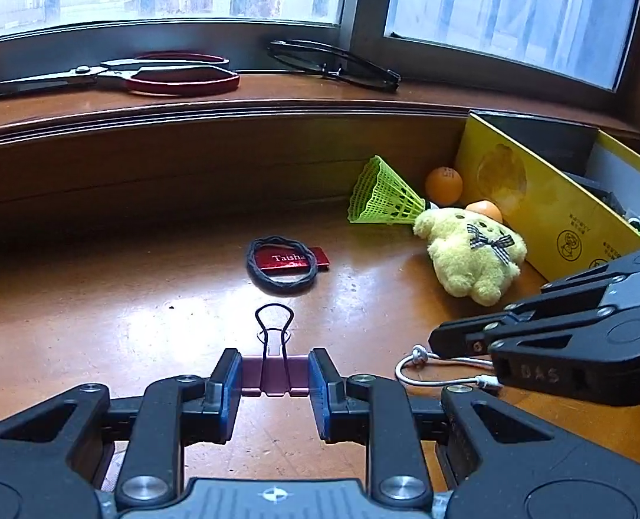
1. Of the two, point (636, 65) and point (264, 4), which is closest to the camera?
That's point (264, 4).
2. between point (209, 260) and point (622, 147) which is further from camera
My answer is point (622, 147).
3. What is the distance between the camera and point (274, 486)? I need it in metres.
The camera is 0.062 metres from point (274, 486).
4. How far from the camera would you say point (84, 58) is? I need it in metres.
Depth: 0.366 metres.
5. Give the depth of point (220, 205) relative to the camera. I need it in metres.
Point (220, 205) sits about 0.368 metres away.
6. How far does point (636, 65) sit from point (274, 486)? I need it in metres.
The distance is about 1.091 metres.
